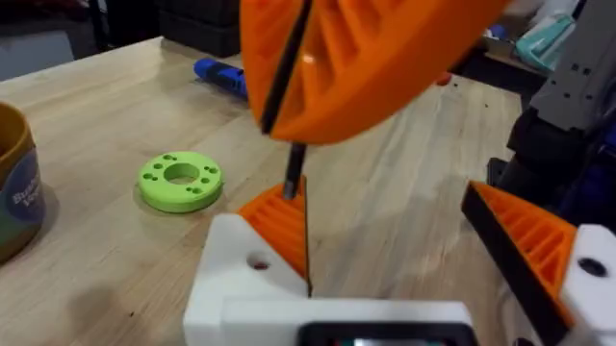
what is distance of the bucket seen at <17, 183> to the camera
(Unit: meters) 0.271 meters.
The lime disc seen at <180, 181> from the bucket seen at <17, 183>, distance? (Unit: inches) 6.2 inches.
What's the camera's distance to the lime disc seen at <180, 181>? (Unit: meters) 0.408 meters.
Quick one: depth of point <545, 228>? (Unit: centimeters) 13.6 centimeters.
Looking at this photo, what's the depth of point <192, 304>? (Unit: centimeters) 9.7 centimeters.
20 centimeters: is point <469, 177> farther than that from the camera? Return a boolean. True
